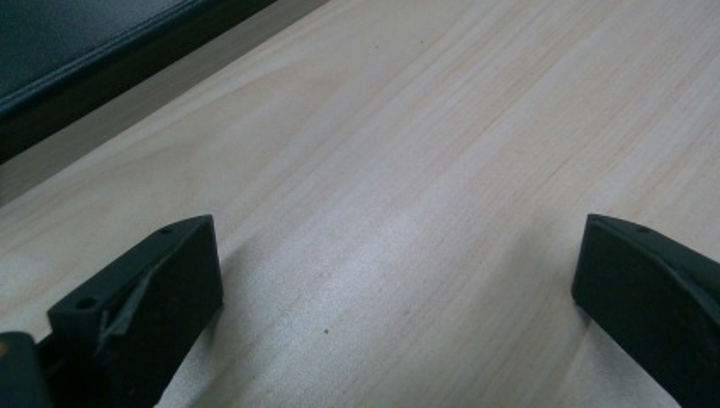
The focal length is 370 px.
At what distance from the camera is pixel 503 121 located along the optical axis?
169mm

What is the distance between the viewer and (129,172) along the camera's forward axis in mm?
160

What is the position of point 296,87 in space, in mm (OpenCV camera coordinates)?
(-32, -58, 183)

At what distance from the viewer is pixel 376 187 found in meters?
0.154

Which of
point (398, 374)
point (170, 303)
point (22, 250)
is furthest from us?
point (22, 250)

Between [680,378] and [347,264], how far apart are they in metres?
0.096

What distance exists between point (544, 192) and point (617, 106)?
6.5 cm

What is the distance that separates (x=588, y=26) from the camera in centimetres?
20.0

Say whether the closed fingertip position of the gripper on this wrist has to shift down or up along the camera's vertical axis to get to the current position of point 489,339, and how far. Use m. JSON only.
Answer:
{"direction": "down", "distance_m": 0.038}

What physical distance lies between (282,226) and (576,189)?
121mm

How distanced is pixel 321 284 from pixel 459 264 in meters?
0.051

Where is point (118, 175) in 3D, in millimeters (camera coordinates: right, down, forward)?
(-106, -12, 160)

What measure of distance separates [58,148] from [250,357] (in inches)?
5.30

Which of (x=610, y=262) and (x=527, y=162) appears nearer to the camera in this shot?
(x=610, y=262)

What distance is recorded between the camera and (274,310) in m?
0.131

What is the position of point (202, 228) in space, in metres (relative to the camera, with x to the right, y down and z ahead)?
(-0.039, 0.006, 0.090)

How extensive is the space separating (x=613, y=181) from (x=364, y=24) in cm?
14.7

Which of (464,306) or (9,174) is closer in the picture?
(464,306)

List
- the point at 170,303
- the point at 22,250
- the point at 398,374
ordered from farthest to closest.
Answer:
the point at 22,250 → the point at 398,374 → the point at 170,303

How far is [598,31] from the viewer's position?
19.8cm

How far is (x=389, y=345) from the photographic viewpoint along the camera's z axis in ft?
0.406

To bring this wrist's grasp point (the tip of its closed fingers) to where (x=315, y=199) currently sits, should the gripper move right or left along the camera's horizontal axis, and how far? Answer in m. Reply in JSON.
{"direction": "left", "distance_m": 0.028}

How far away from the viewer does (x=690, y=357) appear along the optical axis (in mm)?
65

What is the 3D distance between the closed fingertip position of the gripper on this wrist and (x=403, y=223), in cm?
3.3

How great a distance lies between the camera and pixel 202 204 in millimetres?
152

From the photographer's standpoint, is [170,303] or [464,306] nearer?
[170,303]

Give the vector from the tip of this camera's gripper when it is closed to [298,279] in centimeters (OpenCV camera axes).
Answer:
(-3.2, 2.0, 2.2)
